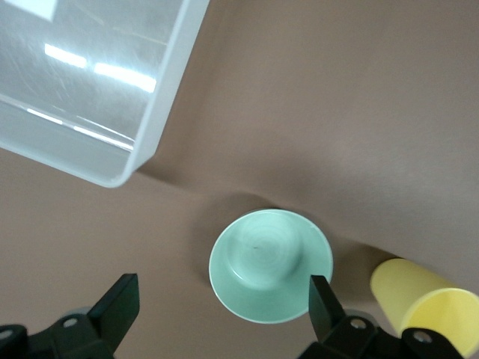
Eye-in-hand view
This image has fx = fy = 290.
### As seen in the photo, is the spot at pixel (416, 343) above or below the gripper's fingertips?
below

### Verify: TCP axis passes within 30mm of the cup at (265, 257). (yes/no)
no

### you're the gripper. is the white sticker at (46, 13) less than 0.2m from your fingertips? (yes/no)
no

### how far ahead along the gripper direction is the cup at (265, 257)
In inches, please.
6.2

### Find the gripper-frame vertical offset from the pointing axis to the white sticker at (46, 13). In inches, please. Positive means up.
8.3

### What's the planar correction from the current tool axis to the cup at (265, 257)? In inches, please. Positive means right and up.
[1.4, -1.4]

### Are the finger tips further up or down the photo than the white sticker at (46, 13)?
down

